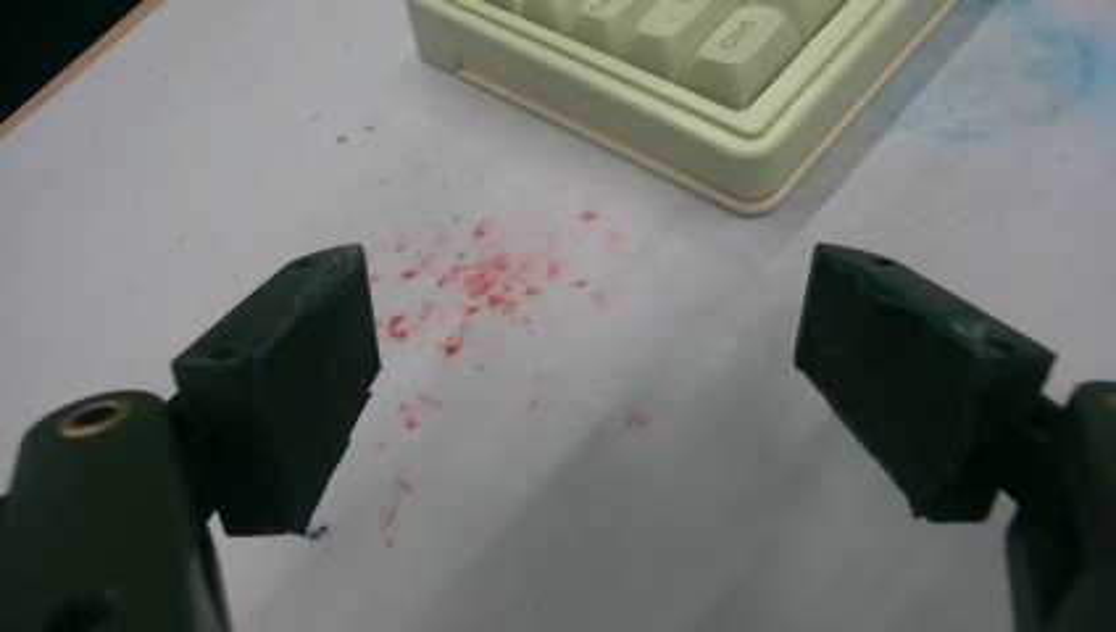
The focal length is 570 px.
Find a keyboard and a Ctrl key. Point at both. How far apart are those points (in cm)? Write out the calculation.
Keyboard: at (719, 88), depth ≈ 12.6 cm
Ctrl key: at (754, 46), depth ≈ 12.1 cm
Difference across the image ≈ 1.0 cm
Depth difference = 12.6 - 12.1 = 0.5 cm
Total distance = sqrt(difference across the image^2 + depth difference^2) = sqrt(1.0^2 + 0.5^2) = 1.1 cm
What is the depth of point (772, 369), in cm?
11.8
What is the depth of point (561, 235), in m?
0.153
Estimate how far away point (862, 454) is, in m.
0.106
